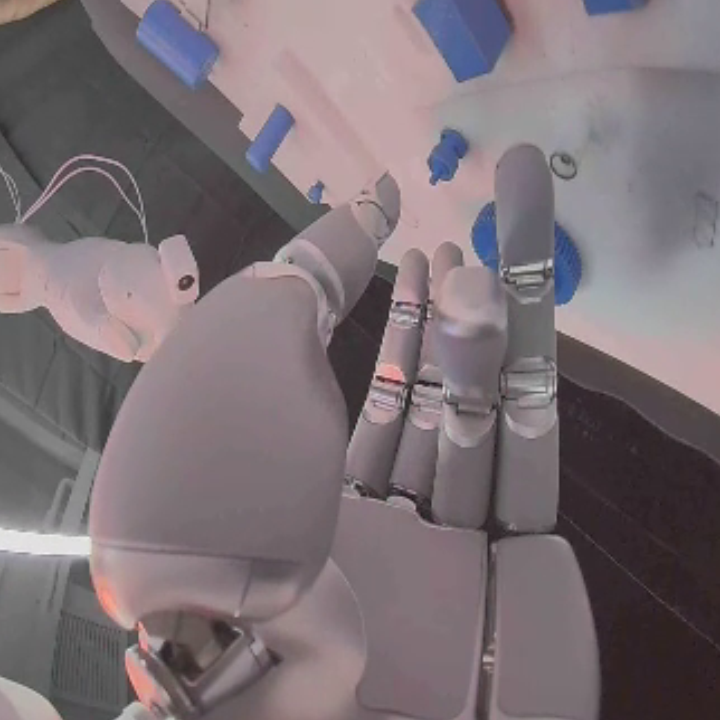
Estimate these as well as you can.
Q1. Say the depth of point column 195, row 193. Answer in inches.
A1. About 37.8 in.

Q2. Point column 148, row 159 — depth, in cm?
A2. About 85.2 cm.

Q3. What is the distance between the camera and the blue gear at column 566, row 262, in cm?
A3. About 10.9 cm.

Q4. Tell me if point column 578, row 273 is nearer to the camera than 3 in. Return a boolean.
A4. False

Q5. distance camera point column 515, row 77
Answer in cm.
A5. About 6.8 cm.

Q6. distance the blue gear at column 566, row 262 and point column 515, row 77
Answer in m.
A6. About 0.066 m.

